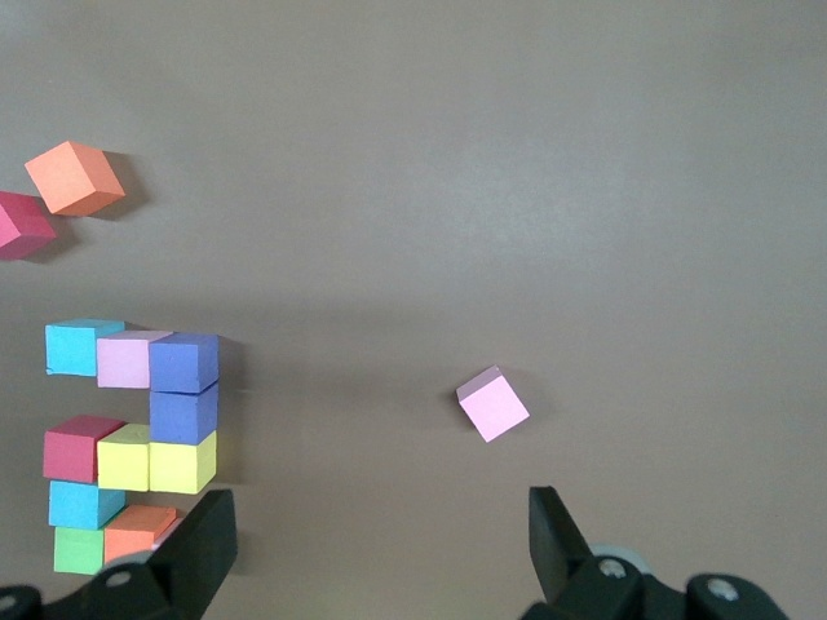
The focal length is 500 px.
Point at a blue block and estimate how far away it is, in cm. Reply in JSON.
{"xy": [82, 506], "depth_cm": 60.8}
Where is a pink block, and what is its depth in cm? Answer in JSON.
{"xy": [489, 401], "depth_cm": 57.8}
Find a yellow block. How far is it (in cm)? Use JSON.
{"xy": [182, 468], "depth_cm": 59.9}
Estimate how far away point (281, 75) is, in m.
0.599
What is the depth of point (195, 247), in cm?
62.7
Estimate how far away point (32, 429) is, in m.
0.662
